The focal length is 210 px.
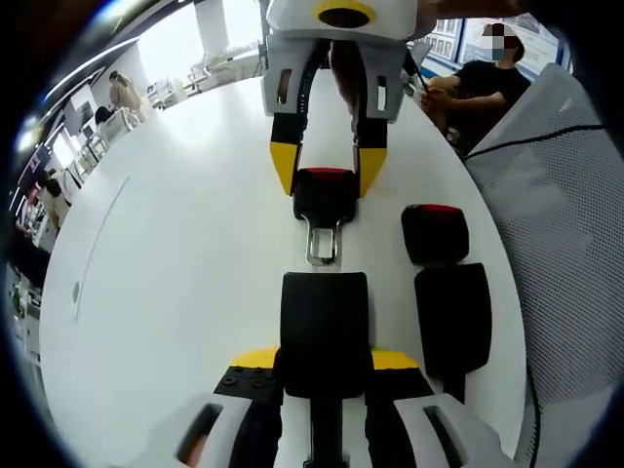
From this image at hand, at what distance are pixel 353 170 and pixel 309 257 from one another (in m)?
0.11

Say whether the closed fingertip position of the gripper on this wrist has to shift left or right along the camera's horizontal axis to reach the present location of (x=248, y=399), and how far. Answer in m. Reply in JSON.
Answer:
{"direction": "left", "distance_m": 0.029}

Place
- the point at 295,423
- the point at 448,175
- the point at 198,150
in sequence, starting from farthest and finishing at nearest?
1. the point at 198,150
2. the point at 448,175
3. the point at 295,423

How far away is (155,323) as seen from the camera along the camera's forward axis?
0.422ft

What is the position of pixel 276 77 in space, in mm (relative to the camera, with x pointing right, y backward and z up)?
(-33, -109, 123)

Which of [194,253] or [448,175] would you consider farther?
[448,175]

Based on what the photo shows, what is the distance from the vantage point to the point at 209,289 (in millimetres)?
144

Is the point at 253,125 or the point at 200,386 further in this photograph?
the point at 253,125

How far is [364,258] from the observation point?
0.504 ft

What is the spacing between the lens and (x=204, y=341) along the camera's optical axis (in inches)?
4.91

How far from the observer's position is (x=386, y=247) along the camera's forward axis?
0.16 m

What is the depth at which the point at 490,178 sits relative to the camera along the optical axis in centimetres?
18.0

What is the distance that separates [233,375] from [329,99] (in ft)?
1.30

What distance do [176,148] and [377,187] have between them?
326 millimetres

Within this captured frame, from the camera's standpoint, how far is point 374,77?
4.11 inches

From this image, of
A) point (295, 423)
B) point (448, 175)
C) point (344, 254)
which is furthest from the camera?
point (448, 175)

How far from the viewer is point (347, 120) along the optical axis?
25.6 centimetres

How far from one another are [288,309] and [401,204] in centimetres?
13.8

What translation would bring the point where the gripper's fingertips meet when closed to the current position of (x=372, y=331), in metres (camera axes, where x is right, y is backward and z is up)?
(0.031, -0.012, 0.003)

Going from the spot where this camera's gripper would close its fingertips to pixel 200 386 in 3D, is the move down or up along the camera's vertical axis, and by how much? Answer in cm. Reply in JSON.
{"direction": "down", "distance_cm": 4.3}

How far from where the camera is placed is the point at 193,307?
5.39 inches

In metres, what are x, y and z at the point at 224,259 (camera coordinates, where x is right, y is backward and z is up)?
(-0.079, -0.156, -0.009)

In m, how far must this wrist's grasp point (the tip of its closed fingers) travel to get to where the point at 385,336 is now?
0.04

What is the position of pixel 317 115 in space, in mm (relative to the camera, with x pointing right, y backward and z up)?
(-7, -266, 200)

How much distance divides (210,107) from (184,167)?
0.25 meters

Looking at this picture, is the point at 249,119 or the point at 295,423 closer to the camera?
the point at 295,423

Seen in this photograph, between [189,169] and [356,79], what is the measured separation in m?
0.23
